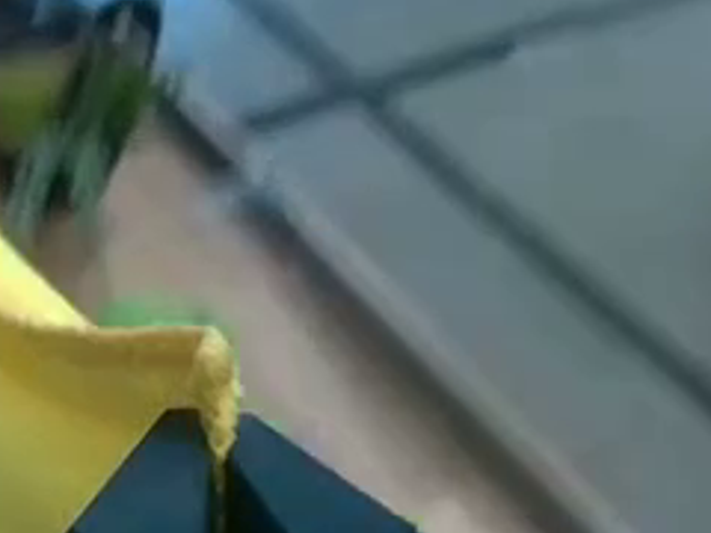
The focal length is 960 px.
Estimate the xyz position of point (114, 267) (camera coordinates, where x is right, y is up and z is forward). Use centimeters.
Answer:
(-15.1, -0.1, 58.9)

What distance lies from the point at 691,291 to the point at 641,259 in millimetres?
114

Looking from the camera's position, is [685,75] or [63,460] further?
[685,75]

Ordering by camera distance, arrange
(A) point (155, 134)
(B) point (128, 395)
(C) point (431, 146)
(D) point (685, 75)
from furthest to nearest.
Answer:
(D) point (685, 75), (C) point (431, 146), (A) point (155, 134), (B) point (128, 395)

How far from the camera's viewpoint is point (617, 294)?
81.38 inches

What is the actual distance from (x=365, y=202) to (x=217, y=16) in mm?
720

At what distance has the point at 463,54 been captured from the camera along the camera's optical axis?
2.564 meters

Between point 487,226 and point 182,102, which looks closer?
point 182,102

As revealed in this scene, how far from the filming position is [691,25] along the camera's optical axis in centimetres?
290.4

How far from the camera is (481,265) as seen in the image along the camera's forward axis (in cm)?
203.3

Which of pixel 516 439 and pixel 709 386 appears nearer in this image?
pixel 516 439

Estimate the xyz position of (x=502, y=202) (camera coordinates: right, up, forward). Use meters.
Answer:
(0.298, 0.135, 2.187)

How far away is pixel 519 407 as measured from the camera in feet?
5.877

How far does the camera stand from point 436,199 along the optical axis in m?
2.144

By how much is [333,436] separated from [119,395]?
43.7 centimetres

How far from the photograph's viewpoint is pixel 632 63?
2.705 meters

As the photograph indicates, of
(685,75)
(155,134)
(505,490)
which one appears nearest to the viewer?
(505,490)

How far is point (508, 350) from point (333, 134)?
651 mm

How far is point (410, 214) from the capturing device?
82.05 inches

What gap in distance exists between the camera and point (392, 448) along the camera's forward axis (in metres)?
0.551

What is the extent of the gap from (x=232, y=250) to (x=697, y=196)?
1924mm

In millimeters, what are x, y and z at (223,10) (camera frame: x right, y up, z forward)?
(-342, 656, 2471)

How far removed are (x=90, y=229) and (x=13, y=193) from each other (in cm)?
5.8
